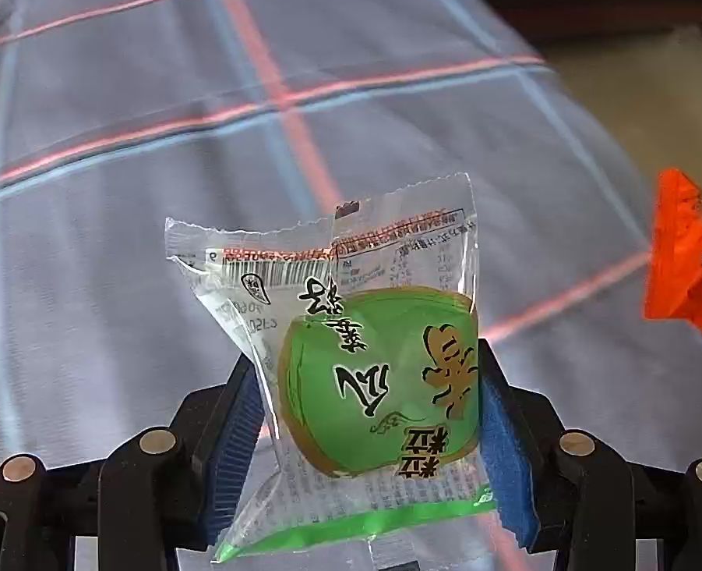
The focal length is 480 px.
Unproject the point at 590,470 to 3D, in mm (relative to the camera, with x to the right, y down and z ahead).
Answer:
(39, 31, 68)

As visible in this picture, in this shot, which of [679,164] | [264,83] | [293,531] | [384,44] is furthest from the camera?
[679,164]

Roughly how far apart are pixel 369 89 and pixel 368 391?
21.6 centimetres

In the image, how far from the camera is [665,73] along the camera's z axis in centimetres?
118.7

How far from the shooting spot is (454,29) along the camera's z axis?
0.995ft

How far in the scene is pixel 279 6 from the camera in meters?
0.294

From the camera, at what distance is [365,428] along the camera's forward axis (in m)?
0.097

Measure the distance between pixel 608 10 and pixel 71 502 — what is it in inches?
51.44

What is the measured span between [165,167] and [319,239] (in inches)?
5.90

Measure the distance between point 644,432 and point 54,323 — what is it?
0.905 feet

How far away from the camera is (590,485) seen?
0.211ft

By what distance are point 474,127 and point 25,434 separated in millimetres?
278

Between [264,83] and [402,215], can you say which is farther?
[264,83]

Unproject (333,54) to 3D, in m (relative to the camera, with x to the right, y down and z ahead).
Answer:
(-0.011, -0.143, 0.275)

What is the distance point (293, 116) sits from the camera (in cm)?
24.8

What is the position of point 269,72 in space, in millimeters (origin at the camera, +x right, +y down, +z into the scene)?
(-49, -126, 262)

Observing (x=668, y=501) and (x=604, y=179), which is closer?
(x=668, y=501)

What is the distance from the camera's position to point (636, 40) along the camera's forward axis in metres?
1.244

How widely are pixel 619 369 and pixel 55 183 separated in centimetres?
29.9

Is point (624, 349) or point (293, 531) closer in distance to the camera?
point (293, 531)

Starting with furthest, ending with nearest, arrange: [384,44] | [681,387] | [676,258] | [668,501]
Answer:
[384,44] → [681,387] → [676,258] → [668,501]

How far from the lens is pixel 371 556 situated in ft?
0.531

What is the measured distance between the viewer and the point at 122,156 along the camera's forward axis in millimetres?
223
